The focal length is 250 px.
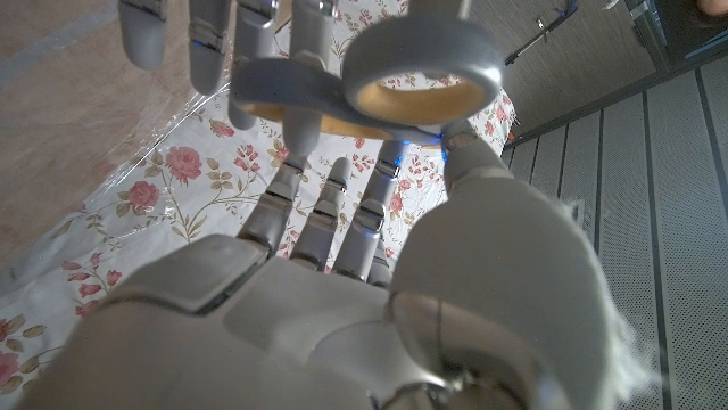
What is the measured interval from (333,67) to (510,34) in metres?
1.549

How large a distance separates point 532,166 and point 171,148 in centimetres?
213.8

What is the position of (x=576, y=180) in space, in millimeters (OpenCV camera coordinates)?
(1262, -188, 1537)

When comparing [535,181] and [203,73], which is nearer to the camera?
[203,73]

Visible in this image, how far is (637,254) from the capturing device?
1.098 m

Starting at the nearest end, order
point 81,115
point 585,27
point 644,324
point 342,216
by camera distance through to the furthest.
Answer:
point 81,115
point 342,216
point 644,324
point 585,27

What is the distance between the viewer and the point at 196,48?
4.83 inches

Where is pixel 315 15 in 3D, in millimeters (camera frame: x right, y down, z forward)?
(-20, -68, 94)

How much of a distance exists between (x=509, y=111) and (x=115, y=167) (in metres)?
1.276

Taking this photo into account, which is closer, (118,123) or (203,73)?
(203,73)

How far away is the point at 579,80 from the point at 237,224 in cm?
218.7

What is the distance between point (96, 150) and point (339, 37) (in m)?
0.650

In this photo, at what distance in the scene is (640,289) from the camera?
3.360 ft

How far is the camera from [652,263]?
1043 millimetres

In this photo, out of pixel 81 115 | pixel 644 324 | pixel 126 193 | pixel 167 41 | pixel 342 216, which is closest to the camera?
pixel 81 115

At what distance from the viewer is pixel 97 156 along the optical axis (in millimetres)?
375

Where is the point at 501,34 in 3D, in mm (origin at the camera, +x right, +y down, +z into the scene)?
(881, -1100, 1681)

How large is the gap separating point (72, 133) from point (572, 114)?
245.5cm

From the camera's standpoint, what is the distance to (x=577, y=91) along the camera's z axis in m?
1.728

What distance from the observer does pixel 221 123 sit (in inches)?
21.92

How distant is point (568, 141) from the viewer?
5.760 feet

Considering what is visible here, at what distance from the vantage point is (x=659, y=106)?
138.2 cm

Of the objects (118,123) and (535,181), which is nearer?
(118,123)
